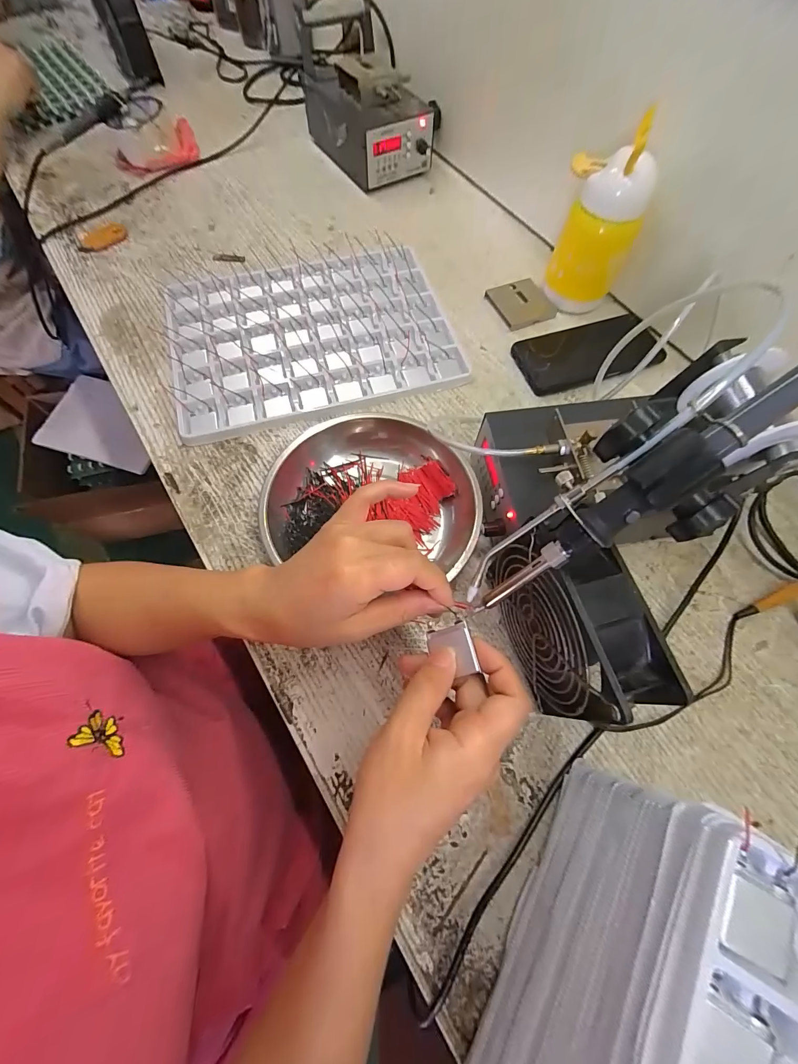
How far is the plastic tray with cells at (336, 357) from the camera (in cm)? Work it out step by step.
Opposite edges: (172, 385), (448, 321)
Actual span ≈ 32.8 cm
Span in the image = √((448 − 172)² + (385 − 321)²) = 283 px
Focal length ≈ 380 px
Depth = focal length × actual span / span in the image = 380 × 32.8 / 283 = 44.0 cm
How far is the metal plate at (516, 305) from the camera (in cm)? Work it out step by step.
Opposite edges: (485, 292), (556, 313)
Actual span ≈ 9.2 cm
Span in the image = √((556 − 485)² + (313 − 292)²) = 74 px
Depth = focal length × actual span / span in the image = 380 × 9.2 / 74 = 47.2 cm
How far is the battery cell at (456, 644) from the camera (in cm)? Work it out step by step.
Opposite edges: (445, 627), (463, 679)
Actual span ≈ 3.3 cm
Span in the image = √((463 − 445)² + (679 − 627)²) = 55 px
Depth = focal length × actual span / span in the image = 380 × 3.3 / 55 = 22.8 cm
